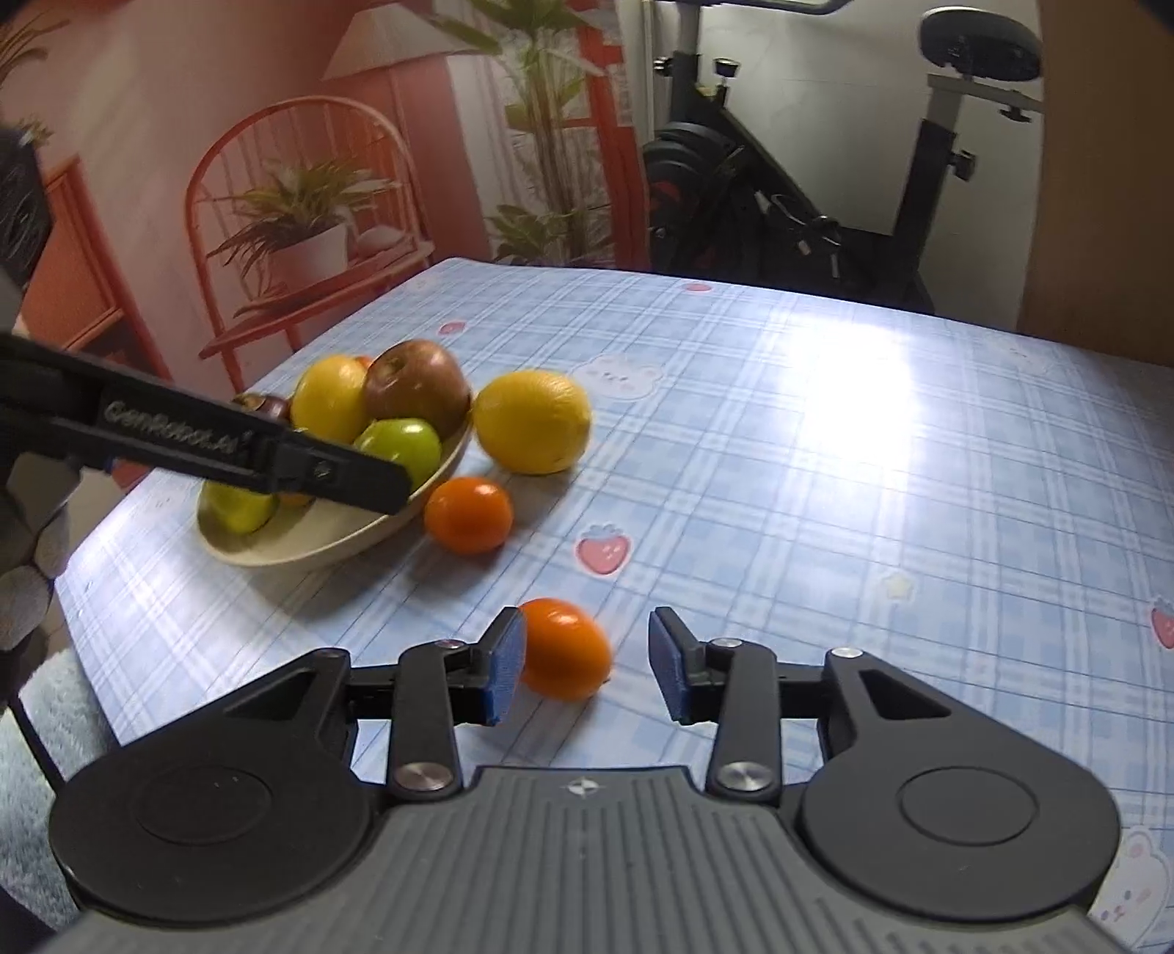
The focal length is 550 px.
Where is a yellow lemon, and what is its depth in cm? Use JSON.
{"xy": [532, 419], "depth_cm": 27.7}
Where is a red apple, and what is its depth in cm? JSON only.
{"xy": [413, 379], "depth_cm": 30.0}
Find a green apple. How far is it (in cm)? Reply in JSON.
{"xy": [405, 442], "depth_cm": 27.9}
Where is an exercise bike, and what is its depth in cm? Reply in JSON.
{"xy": [727, 216], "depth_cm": 106.3}
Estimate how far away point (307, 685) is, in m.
0.081
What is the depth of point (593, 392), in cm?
36.3
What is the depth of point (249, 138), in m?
0.621
